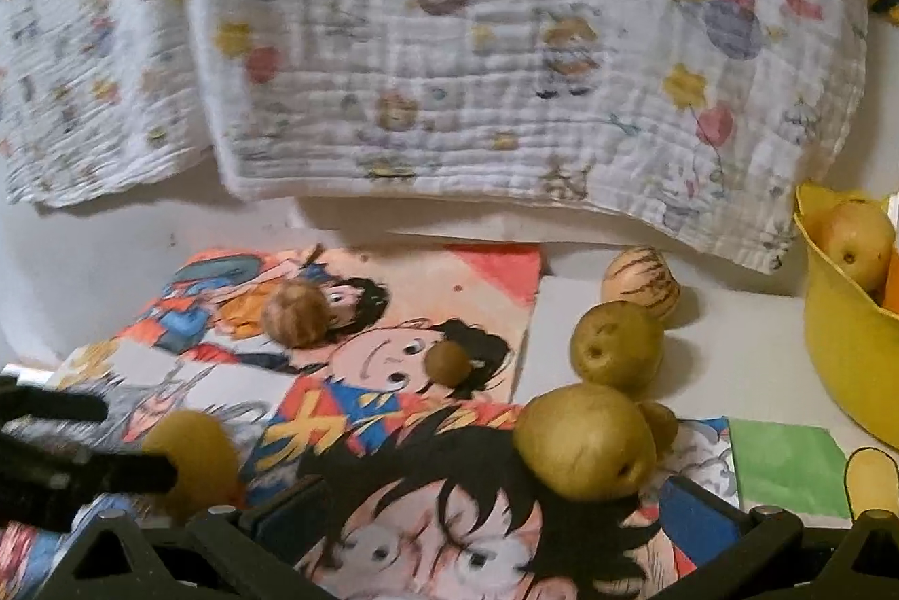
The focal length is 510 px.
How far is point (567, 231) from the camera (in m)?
0.368
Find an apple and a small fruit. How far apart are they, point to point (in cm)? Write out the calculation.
Apple: pixel (853, 234), depth ≈ 23.8 cm
Small fruit: pixel (616, 347), depth ≈ 26.0 cm
Offset in the image plane ≈ 16.2 cm
Depth offset = 26.0 − 23.8 = 2.2 cm
Straight-line distance = √(offset in the image plane² + depth offset²) = √(16.2² + 2.2²) = 16.3 cm
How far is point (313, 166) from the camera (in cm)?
32.7
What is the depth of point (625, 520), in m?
0.225
